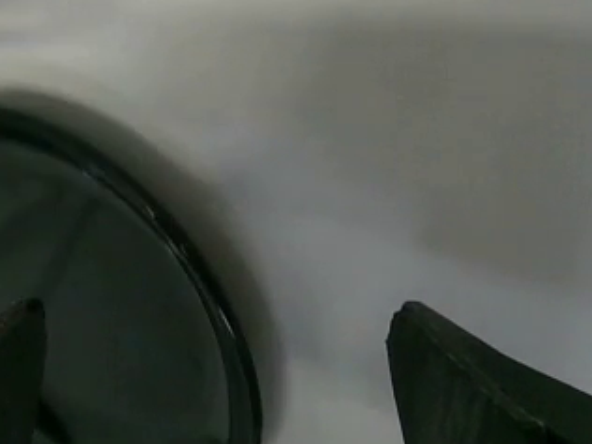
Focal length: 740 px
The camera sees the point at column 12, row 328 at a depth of 121 millimeters.
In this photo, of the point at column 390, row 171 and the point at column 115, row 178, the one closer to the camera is the point at column 390, row 171.
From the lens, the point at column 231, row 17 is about 156 millimeters away.
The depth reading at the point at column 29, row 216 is 212 millimeters.
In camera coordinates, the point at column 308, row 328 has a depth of 191 millimeters.
